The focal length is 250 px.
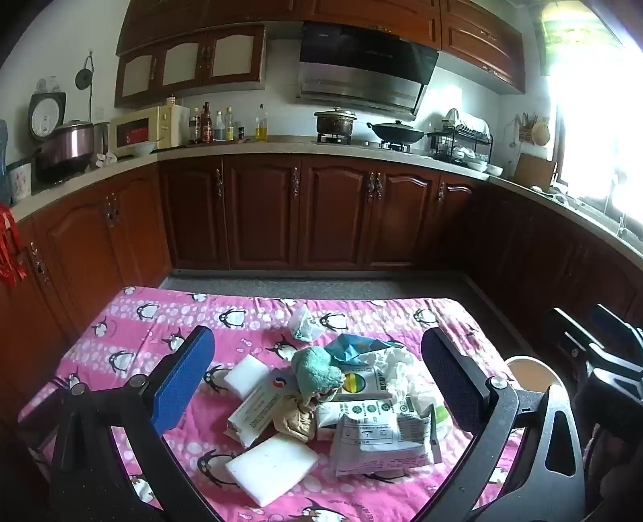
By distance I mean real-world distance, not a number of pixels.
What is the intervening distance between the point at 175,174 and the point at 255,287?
78.9 cm

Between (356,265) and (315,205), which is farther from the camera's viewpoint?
(356,265)

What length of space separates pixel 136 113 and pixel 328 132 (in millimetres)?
1227

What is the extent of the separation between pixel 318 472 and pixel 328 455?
0.03m

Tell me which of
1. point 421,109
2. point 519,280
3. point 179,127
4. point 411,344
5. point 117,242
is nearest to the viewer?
point 411,344

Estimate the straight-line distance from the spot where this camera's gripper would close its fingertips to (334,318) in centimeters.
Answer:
33.5

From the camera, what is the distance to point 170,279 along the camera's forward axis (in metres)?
1.35

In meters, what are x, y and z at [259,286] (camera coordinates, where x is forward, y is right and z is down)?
(1.411, -0.341, 0.136)

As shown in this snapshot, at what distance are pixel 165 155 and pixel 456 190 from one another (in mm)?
1681

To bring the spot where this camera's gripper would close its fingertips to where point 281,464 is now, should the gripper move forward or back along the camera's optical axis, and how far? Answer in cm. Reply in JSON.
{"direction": "forward", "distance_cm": 6.1}

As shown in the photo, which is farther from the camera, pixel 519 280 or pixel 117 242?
pixel 519 280

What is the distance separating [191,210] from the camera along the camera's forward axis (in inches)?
47.70

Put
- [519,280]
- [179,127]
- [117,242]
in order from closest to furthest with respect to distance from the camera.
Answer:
[117,242]
[519,280]
[179,127]

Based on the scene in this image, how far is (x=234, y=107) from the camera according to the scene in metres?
1.41

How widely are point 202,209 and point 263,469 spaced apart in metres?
1.28

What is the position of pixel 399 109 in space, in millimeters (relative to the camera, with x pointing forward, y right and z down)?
(1480, 592, -1116)

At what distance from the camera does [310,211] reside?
4.262ft

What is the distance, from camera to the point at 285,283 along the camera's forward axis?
1461mm

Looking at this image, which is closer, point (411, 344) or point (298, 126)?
point (411, 344)

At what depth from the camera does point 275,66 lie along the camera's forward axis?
1300mm

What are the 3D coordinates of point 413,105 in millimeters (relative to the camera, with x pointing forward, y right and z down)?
(1452, 701, -1157)

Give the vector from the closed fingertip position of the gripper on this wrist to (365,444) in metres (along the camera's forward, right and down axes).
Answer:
(0.069, 0.049, 0.149)

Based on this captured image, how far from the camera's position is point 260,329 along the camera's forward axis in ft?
1.37

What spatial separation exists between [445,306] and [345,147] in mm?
949

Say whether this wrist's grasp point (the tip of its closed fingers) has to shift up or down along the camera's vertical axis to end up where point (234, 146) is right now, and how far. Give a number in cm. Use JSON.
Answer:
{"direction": "up", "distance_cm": 61.5}

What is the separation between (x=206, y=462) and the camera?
19.9 cm

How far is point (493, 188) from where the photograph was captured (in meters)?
1.24
